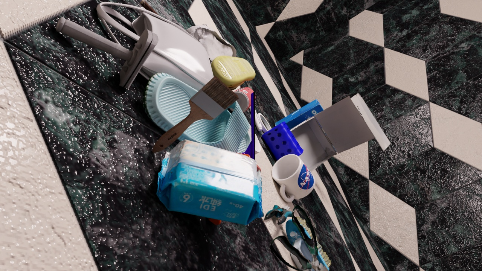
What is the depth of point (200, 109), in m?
0.46
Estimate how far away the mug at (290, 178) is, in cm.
95.8
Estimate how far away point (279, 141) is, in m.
1.06
